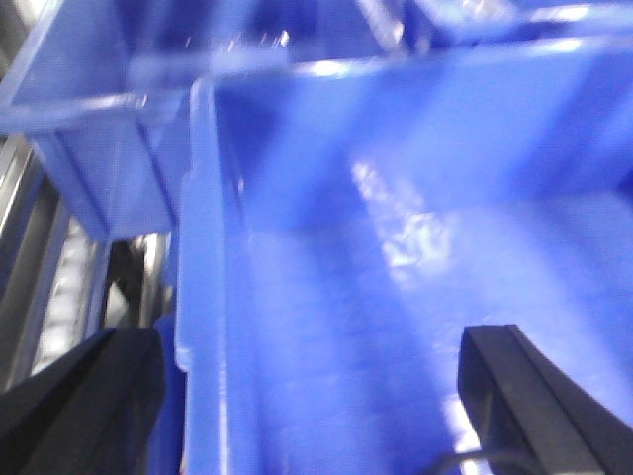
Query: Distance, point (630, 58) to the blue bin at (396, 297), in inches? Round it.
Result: Approximately 10 inches.
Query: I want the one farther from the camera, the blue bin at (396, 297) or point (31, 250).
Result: Point (31, 250) is more distant.
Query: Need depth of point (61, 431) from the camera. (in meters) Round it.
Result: 0.08 meters.
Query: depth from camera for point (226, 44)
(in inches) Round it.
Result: It's about 31 inches away.
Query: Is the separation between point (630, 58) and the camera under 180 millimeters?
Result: no
